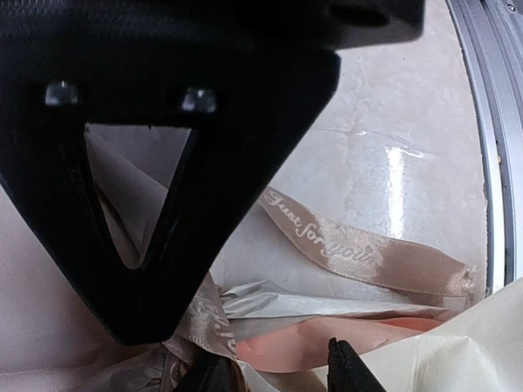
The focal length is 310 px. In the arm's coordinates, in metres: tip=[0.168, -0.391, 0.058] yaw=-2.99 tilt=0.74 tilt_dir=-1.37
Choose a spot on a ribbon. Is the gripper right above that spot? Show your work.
Ribbon: pixel (369, 254)
Spot straight below the gripper: (278, 347)
Error right in the picture ~ 0.046 m
Error up in the picture ~ 0.038 m
Picture right, in the arm's axes = (cos(yaw), sin(yaw)) = (cos(-2.99), sin(-2.99)) = (-0.989, -0.151)
Picture up, in the arm's axes = (-sin(yaw), cos(yaw)) = (0.151, -0.989)
Move = error right * picture right + error up * picture up = 0.046 * (-0.989, -0.151) + 0.038 * (0.151, -0.989) = (-0.040, -0.045) m
New position = tip + move = (0.168, -0.391) + (-0.040, -0.045) = (0.128, -0.436) m
Distance to move = sqrt((-0.040)**2 + (-0.045)**2) = 0.060 m
Lined up (within 0.02 m)? 0.060 >= 0.02, so no
